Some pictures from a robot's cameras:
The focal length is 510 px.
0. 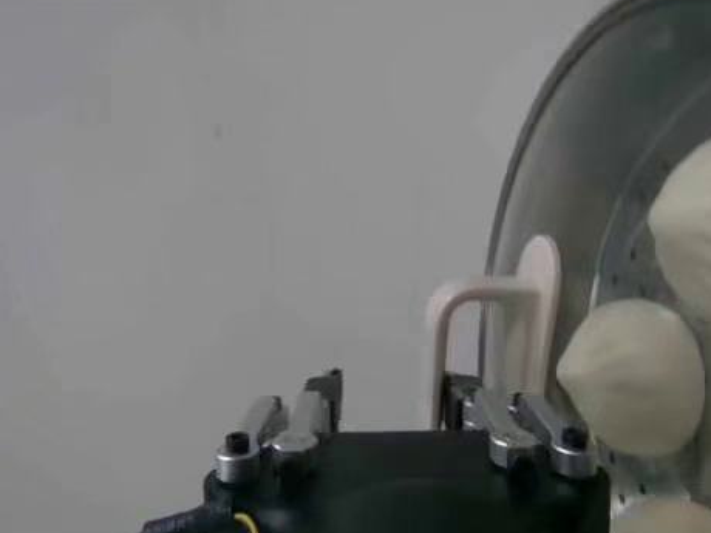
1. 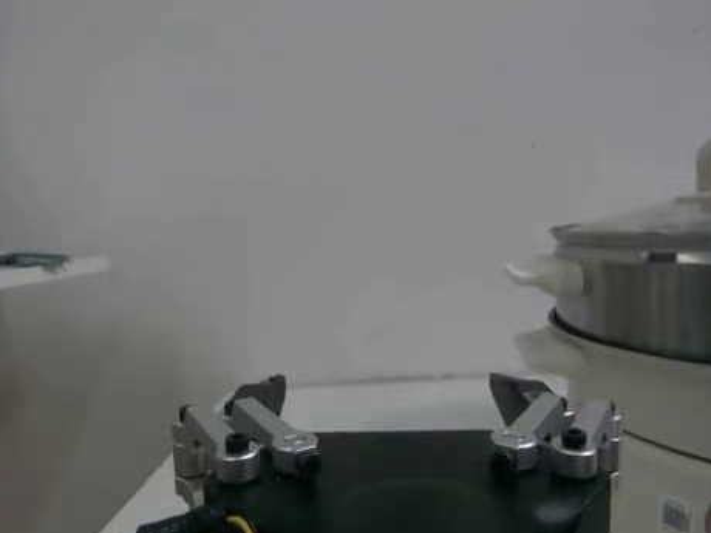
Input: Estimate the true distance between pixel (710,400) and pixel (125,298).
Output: 70.3 cm
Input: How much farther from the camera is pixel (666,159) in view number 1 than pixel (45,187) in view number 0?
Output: 13.5 cm
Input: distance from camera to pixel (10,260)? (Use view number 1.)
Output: 55.6 cm
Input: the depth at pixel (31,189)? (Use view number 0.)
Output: 54.7 cm
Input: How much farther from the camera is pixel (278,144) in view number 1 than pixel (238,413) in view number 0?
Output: 16.3 cm
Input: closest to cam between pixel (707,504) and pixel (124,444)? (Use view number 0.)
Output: Pixel (707,504)
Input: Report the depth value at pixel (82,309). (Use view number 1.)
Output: 74.1 cm
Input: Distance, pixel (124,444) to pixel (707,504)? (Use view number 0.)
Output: 54.0 cm
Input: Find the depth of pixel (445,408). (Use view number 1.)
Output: 61.3 cm
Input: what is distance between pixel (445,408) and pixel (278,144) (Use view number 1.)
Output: 41.7 cm
